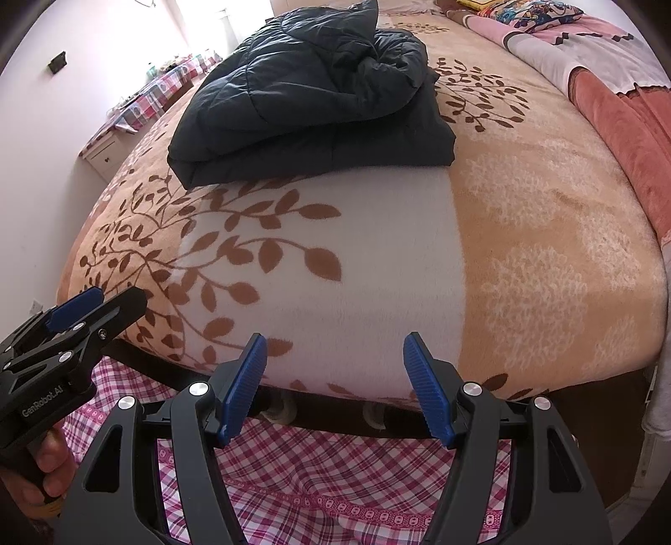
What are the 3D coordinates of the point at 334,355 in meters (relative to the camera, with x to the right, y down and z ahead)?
(-0.001, 0.054, 0.180)

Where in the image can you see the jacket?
(310, 101)

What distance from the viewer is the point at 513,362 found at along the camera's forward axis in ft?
0.48

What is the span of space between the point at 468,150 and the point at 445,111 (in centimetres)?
8.9

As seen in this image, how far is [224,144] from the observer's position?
18.4 centimetres

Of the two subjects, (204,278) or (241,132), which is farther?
(204,278)

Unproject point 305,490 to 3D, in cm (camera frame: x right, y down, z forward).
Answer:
(-3.0, 21.1, 19.5)

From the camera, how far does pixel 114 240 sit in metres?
0.27

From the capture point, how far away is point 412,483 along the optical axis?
183 millimetres

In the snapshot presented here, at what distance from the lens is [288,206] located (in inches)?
8.71

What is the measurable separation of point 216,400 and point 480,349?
0.16 meters

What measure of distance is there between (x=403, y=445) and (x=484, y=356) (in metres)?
0.13

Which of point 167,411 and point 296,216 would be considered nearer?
point 167,411

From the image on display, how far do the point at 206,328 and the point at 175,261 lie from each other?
0.261 ft

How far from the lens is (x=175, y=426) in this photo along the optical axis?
5.6 centimetres

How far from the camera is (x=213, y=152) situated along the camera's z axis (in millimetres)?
191

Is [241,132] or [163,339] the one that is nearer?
[241,132]

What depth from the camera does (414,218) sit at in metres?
0.20
